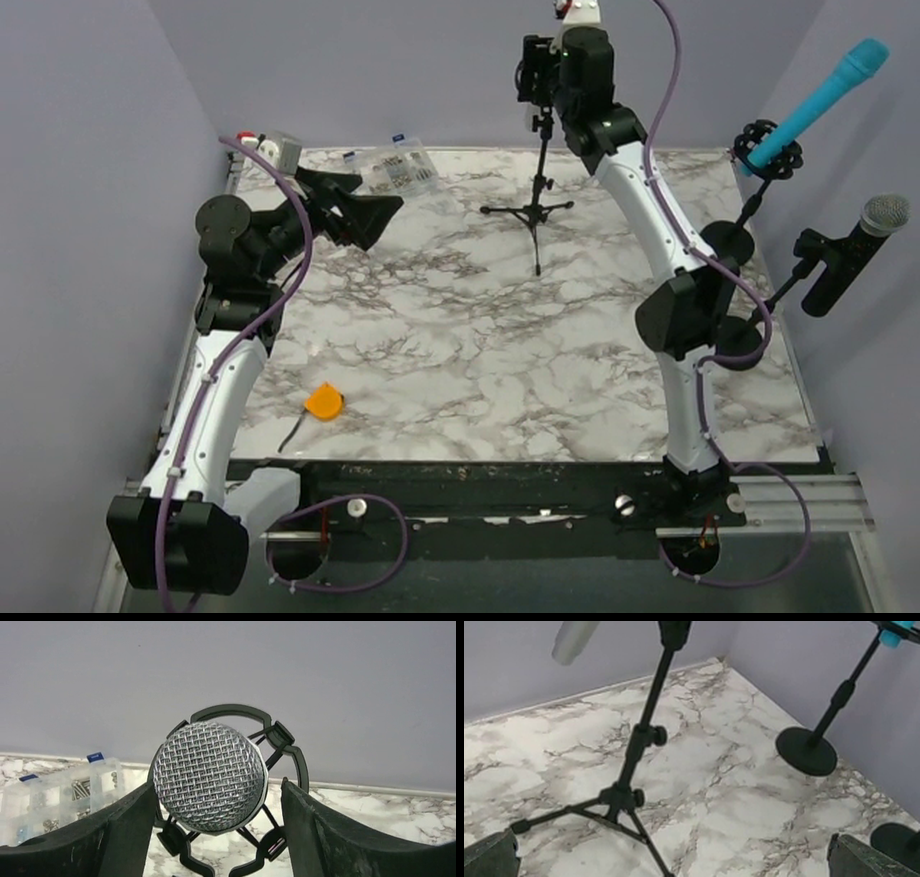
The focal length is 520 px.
- What distance along the pointing axis separates the jaws from the stand located at (x=642, y=742)?
[A] 16.5 inches
[B] 23.7 inches
[C] 11.5 inches
- [C] 11.5 inches
- What side-to-side motion aligns the claw with the stand located at (x=642, y=742)?
[A] left 1.8 inches
[B] right 1.8 inches
- [A] left 1.8 inches
